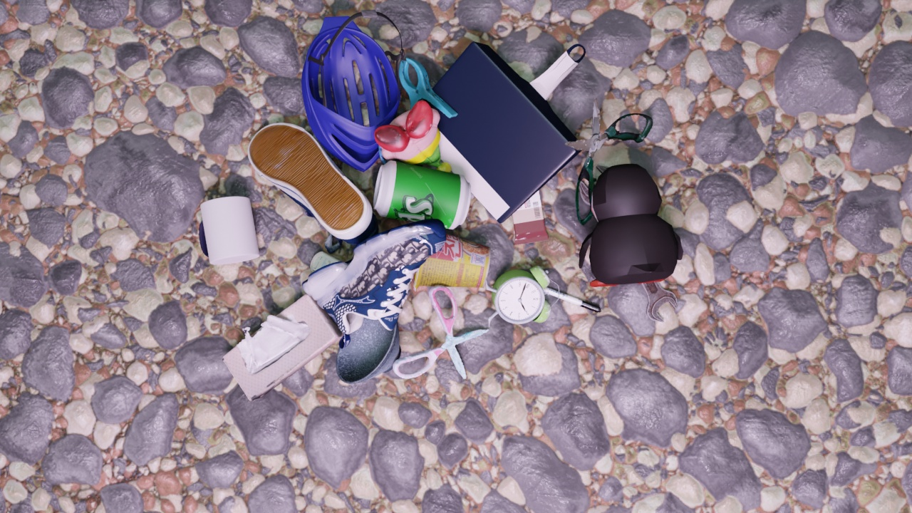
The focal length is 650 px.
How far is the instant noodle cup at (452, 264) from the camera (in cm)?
104.3
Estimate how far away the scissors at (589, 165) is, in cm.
103.1
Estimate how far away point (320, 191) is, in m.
1.01
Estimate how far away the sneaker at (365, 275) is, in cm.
98.1
